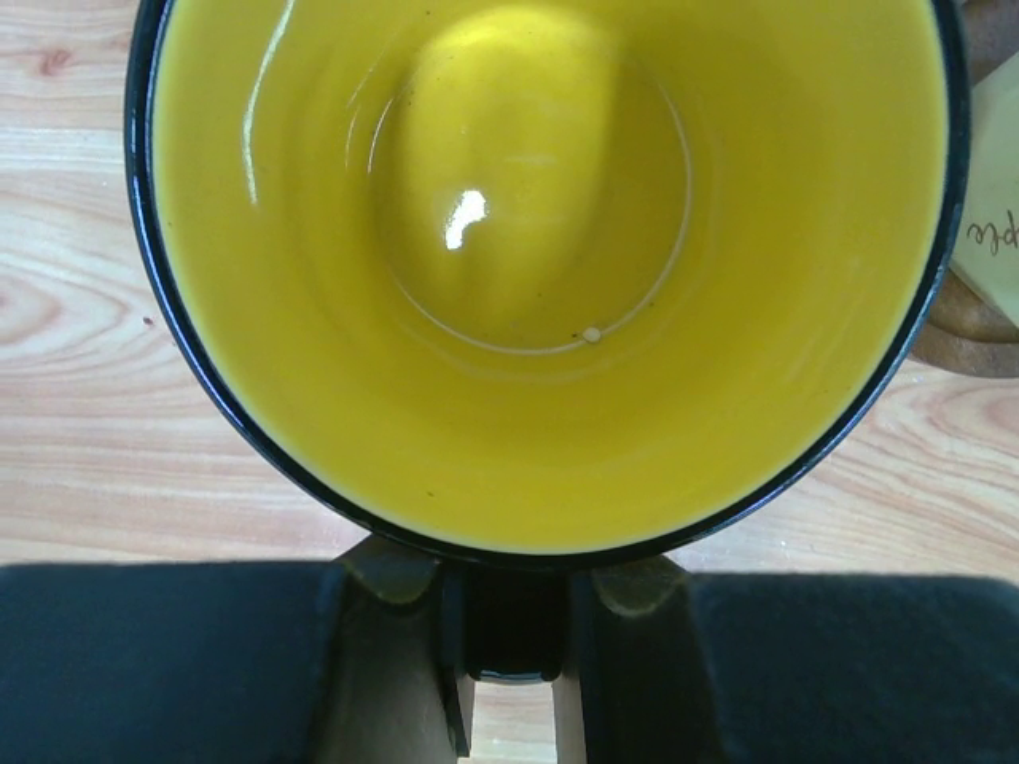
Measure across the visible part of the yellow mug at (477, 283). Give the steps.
Physical size ≈ 9.6 cm
Edge pixels: (153, 283), (938, 283)
Apparent size = 938 − 153 = 785 px
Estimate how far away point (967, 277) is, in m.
0.147
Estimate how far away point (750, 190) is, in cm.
11.0
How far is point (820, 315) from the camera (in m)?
0.089
